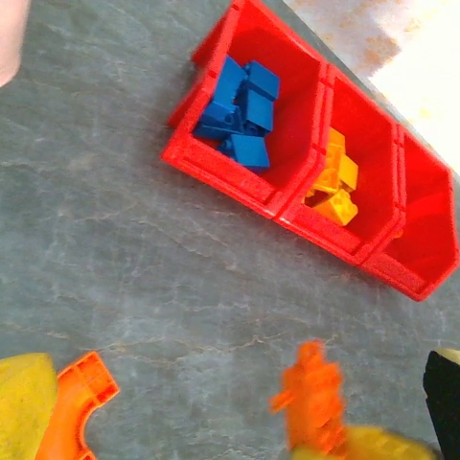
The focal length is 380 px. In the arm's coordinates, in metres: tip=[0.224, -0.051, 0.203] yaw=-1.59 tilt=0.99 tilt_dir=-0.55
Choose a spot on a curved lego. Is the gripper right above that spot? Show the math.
Curved lego: at (76, 407)
Going straight down, the gripper lands at: (63, 371)
Offset right in the picture ≈ 0.010 m
Offset up in the picture ≈ -0.022 m
Picture right, in the arm's axes = (cos(yaw), sin(yaw)) = (cos(-1.59), sin(-1.59)) = (-0.019, -1.000)
Picture up, in the arm's axes = (-sin(yaw), cos(yaw)) = (1.000, -0.019)
Move = offset right × picture right + offset up × picture up = 0.010 × (-0.019, -1.000) + (-0.022) × (1.000, -0.019) = (-0.022, -0.010) m
Target = tip + move = (0.224, -0.051) + (-0.022, -0.010) = (0.202, -0.061) m
Distance to move = √((-0.022)² + (-0.010)²) = 0.024 m
Lined up (within 0.02 m)? 0.024 ≥ 0.02, so no
